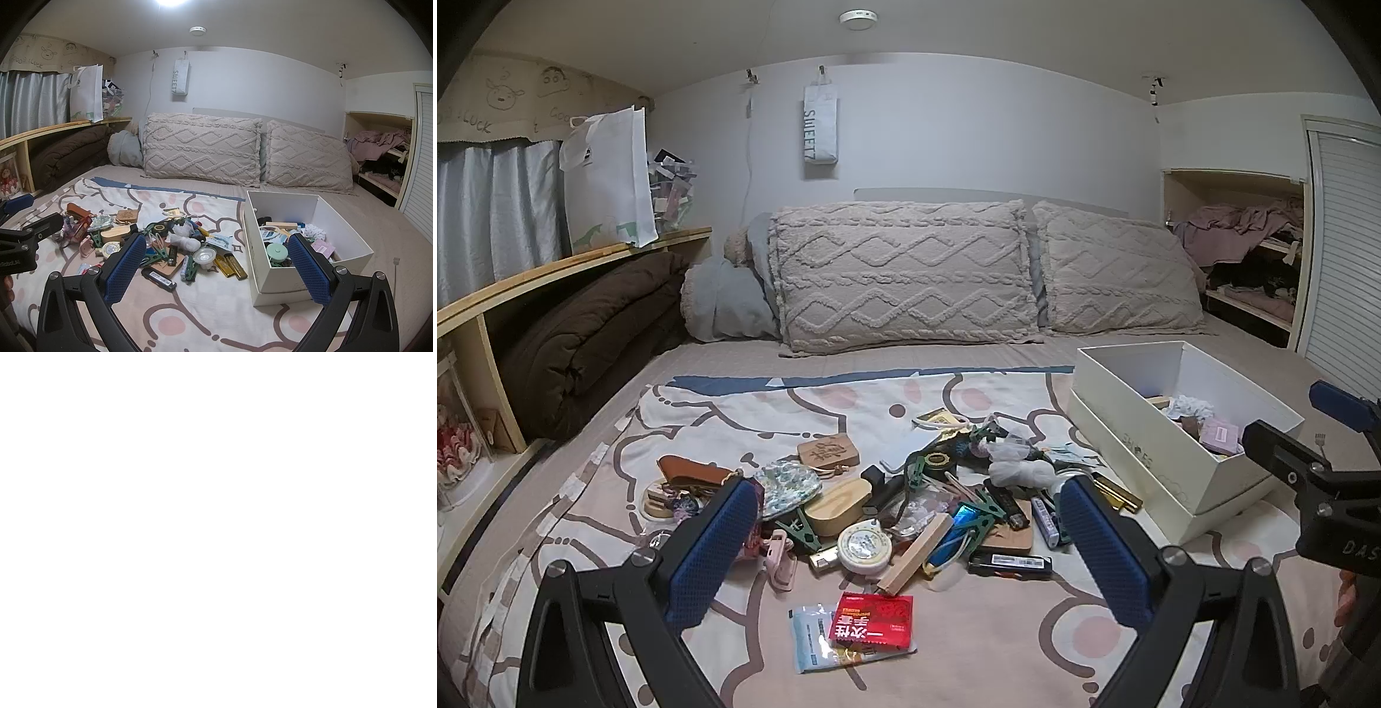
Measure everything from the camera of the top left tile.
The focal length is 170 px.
- What's the camera's distance to the surface at (194, 310)? Use mm. Just the number.
= 239
- Does the camera see the surface at (287, 132) from a shorter distance than the white box seen at (349, 238)? (Y/N)
= N
- Distance from camera: which is greater, the surface at (166, 215) or the surface at (300, 295)?
= surface at (166, 215)
- Roughly how far is the surface at (108, 71) from the white box seen at (349, 238) in the actual scene? Use mm. Just the number.
= 1928
- How far away from the viewer does the surface at (108, 71) sit? Use mm. Just the number.
= 1016
